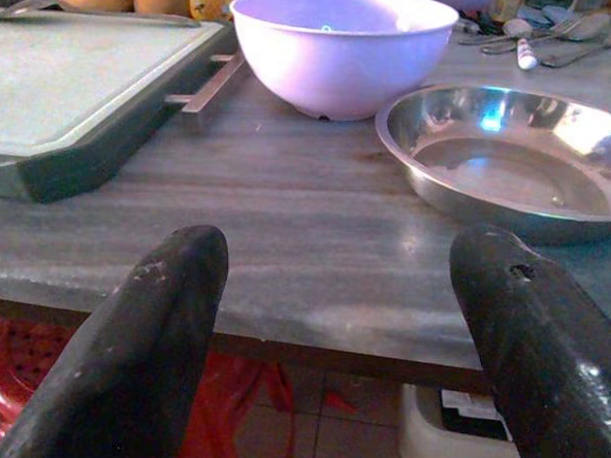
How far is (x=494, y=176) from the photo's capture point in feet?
0.73

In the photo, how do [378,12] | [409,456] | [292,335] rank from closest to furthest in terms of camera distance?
[292,335]
[378,12]
[409,456]

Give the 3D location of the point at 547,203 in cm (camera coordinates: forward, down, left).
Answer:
(20.5, -1.3, -12.0)

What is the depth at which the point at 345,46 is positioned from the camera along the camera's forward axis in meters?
0.22

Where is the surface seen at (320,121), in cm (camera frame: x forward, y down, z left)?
(26.5, -6.8, -1.0)

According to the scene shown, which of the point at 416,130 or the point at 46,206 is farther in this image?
the point at 416,130

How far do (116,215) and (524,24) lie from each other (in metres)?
0.48

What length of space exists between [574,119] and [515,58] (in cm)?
19.5

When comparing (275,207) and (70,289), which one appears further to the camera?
(275,207)

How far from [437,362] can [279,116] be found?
186 millimetres

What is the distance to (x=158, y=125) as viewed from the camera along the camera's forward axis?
0.26 meters

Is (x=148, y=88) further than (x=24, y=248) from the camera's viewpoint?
Yes

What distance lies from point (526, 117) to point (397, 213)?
122mm

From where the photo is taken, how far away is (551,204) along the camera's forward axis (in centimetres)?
20.4

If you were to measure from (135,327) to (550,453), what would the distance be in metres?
0.06

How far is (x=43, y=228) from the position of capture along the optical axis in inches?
7.18

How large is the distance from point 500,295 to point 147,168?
7.59 inches

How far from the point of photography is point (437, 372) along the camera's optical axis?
0.14 metres

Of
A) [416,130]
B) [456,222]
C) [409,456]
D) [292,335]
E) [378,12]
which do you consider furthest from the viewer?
[409,456]

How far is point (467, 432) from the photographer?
616 mm

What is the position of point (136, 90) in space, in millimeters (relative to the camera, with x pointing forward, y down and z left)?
(252, -83, 101)

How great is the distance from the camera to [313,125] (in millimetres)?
261

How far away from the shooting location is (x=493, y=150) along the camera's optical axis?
0.24 meters
